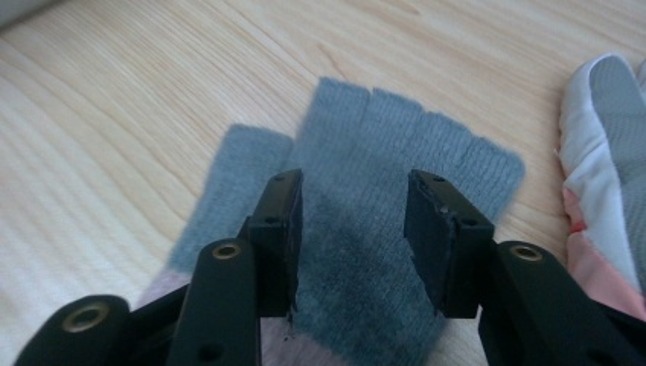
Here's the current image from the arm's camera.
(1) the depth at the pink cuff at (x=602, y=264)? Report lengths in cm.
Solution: It's 9.7 cm away.
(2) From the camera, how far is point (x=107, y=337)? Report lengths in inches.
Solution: Close to 1.9 in.
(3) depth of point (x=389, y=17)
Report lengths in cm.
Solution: I'd say 18.4 cm.
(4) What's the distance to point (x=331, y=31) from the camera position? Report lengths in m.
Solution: Depth: 0.179 m.
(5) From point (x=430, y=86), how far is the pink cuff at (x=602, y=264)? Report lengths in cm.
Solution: Somewhere around 10.1 cm.
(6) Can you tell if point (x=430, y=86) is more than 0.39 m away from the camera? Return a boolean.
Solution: False
